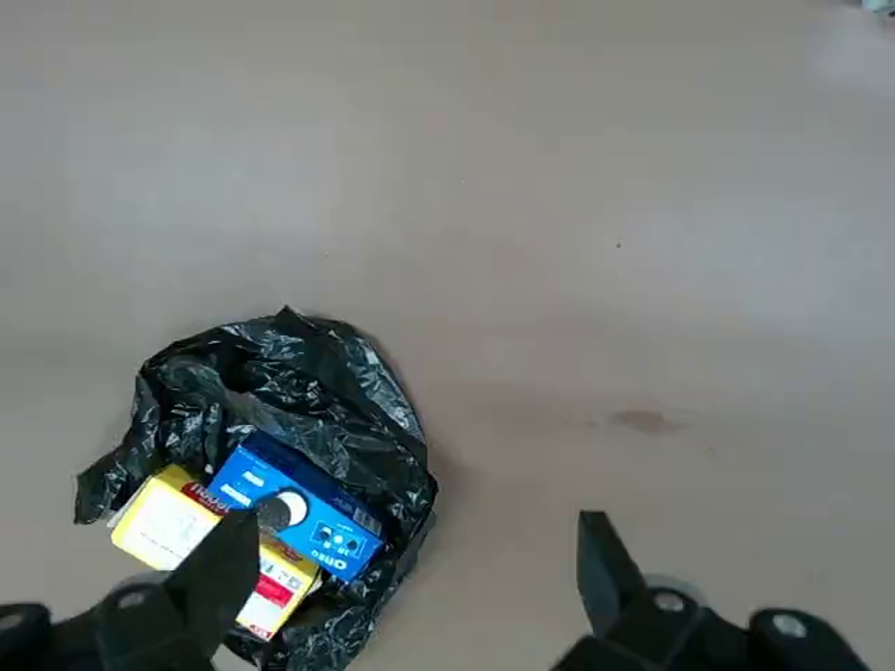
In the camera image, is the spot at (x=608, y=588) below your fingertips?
yes
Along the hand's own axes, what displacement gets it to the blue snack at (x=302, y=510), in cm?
left: 14.6, down: 16.6 and forward: 36.7
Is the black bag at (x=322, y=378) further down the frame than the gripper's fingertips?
no
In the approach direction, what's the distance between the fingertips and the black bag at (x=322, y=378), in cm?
33.4
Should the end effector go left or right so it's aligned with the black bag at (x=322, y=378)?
left
